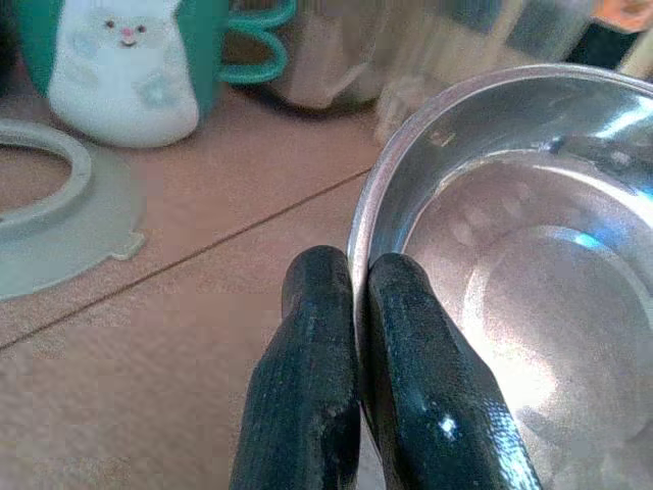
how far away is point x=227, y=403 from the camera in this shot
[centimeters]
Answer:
12 centimeters
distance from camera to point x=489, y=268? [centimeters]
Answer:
14 centimeters
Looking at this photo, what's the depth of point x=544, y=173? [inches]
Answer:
6 inches
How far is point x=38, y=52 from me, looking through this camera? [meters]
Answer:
0.16 meters
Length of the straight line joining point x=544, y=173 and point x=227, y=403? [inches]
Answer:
6 inches
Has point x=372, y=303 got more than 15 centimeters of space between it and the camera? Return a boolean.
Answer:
False
